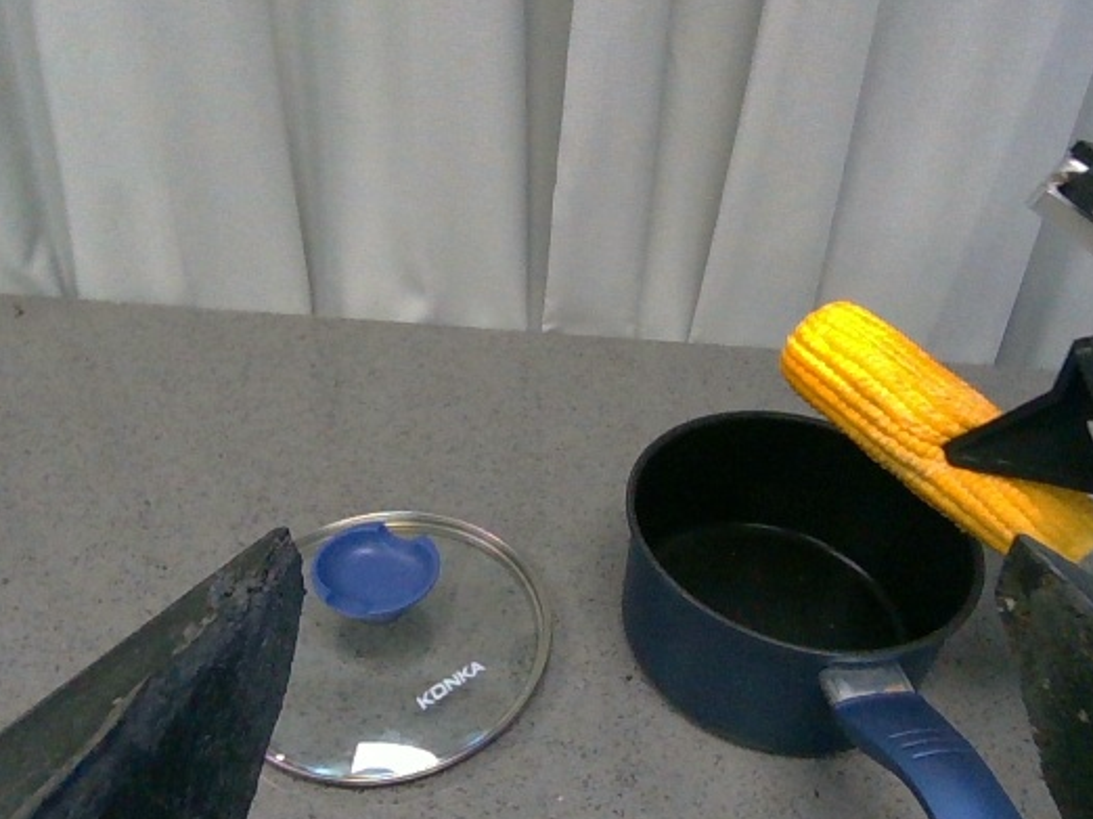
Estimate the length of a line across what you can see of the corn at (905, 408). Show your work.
True span ≈ 14.7 cm
Edge pixels: (800, 322), (1084, 555)
Span in the image = √((1084 - 800)² + (555 - 322)²) = 367 px
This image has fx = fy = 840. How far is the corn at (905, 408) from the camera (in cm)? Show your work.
Distance from the camera = focal length × true span / span in the image = 840 × 14.7 / 367 = 33.6 cm
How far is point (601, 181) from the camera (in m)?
0.62
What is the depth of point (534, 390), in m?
0.64
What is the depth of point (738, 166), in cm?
61.5
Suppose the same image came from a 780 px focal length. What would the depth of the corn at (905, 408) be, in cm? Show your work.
Distance from the camera = focal length × true span / span in the image = 780 × 14.7 / 367 = 31.2 cm
